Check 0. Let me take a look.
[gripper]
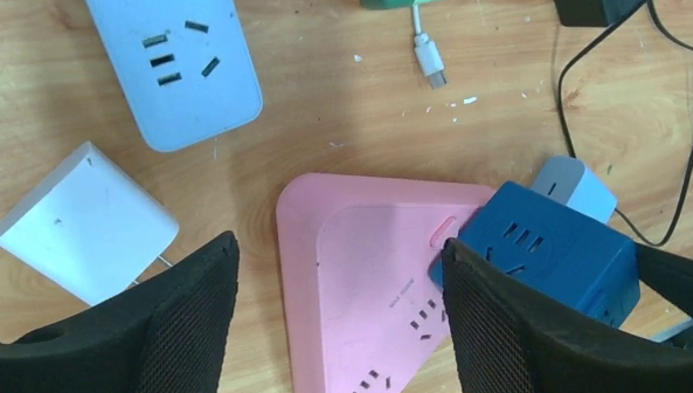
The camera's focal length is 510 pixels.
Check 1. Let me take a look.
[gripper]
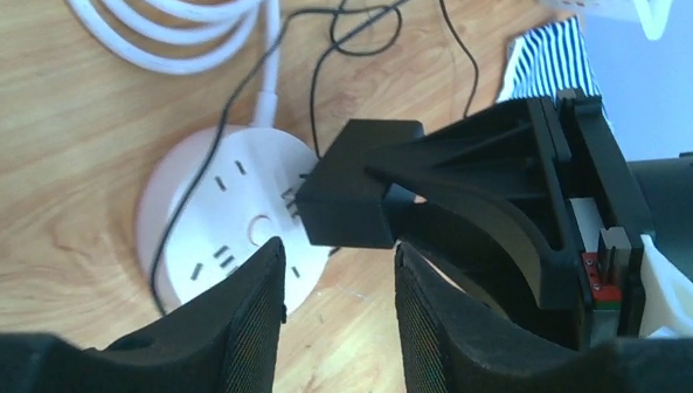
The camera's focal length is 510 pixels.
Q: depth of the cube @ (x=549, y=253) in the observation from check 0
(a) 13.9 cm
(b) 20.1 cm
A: b
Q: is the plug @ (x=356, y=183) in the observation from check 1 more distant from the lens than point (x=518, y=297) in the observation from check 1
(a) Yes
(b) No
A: a
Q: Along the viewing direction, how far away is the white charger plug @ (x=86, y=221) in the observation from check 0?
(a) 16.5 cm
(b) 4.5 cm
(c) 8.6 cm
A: a
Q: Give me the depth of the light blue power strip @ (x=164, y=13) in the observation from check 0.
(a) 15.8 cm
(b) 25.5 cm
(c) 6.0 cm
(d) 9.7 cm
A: a
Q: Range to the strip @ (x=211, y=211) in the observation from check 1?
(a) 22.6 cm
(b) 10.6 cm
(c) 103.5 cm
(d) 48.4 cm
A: a
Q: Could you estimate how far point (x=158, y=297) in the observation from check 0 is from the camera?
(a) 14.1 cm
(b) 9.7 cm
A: b
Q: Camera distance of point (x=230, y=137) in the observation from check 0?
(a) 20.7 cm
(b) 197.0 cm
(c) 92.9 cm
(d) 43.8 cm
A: a
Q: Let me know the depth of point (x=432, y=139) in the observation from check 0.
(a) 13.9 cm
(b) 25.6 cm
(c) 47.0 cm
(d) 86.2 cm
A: b
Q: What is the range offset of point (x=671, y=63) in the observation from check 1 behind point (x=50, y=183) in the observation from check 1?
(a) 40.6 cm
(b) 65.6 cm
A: a
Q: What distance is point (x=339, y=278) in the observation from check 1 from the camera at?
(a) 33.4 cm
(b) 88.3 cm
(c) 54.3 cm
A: a
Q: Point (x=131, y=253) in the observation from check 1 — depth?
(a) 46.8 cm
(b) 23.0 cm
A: b
